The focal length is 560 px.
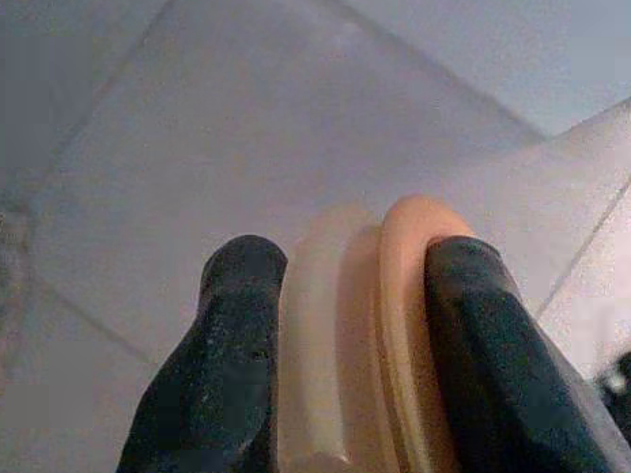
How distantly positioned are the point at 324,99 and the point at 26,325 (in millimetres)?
447

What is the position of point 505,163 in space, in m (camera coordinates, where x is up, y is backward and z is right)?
(0.084, -0.644, 0.220)

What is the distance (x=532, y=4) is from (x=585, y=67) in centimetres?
7.9

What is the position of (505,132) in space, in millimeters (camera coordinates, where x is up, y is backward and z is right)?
(122, -648, 222)

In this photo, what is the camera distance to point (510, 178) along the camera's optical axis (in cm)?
64.3

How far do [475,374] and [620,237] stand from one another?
2.180 ft

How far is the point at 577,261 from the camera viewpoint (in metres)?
0.635

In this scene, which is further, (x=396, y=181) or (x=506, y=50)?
(x=396, y=181)

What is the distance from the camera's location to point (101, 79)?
2.251 feet

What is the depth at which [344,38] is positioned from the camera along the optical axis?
0.670m

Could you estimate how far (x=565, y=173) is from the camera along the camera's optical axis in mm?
644

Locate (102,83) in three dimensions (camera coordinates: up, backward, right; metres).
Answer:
(0.190, -0.686, -0.265)

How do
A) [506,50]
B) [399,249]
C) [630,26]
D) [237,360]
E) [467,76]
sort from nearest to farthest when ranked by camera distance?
[237,360]
[399,249]
[630,26]
[506,50]
[467,76]

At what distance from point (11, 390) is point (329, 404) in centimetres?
71.0

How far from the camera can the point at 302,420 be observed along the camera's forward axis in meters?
0.067

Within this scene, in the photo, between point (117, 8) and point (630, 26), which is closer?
point (630, 26)

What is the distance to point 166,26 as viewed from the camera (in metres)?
0.686

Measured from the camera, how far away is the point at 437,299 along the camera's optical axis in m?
0.074

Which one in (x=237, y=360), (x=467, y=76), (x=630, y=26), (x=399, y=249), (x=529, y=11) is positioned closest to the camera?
(x=237, y=360)

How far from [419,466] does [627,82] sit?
0.498 metres

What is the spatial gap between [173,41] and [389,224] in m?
0.666

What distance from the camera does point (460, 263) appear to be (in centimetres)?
7.9
